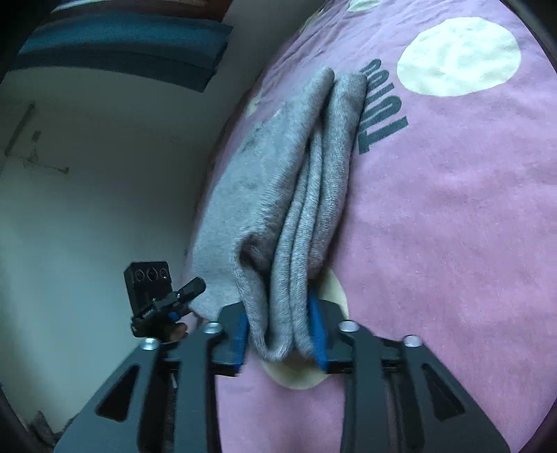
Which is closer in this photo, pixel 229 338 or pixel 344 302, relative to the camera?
pixel 229 338

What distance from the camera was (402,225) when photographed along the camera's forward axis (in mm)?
95

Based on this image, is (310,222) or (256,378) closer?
(310,222)

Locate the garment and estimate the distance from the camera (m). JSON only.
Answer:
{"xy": [289, 174], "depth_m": 0.121}

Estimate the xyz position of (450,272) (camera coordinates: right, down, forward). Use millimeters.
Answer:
(69, 16, 67)

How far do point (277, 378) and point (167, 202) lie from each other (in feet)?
3.775

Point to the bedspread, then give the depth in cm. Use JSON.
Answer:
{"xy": [453, 244], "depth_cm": 6.9}

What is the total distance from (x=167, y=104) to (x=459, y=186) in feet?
4.180

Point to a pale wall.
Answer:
(87,209)

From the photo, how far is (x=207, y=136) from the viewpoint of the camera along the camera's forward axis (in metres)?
1.151

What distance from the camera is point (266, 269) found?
11.7cm

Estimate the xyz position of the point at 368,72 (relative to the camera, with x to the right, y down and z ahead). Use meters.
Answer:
(0.077, -0.143, 0.139)

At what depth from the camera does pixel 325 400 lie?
0.100 m

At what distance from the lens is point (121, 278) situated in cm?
83.3

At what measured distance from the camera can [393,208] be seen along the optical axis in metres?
0.101

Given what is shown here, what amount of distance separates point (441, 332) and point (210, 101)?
3.870 feet

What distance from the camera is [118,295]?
80.3 centimetres

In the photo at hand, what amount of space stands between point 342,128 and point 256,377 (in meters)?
0.225

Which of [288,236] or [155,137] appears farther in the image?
[155,137]

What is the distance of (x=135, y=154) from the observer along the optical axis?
0.989m
